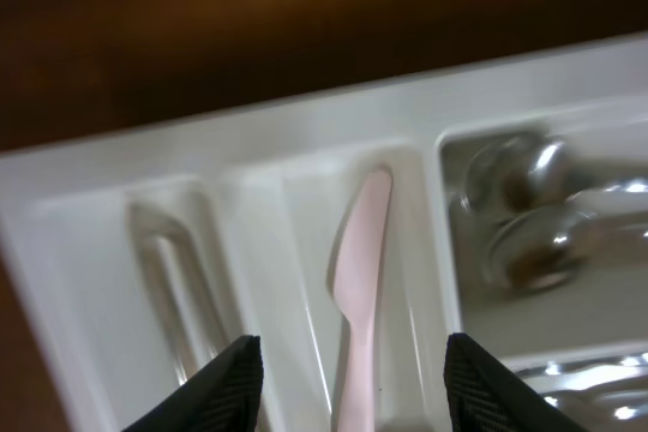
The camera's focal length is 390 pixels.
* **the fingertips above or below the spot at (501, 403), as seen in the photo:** above
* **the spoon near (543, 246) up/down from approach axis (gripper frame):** down: 0.020 meters
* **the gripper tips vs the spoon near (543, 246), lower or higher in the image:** lower
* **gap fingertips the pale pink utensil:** 0.109 meters
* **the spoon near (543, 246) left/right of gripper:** right
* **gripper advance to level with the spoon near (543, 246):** 0.086 meters
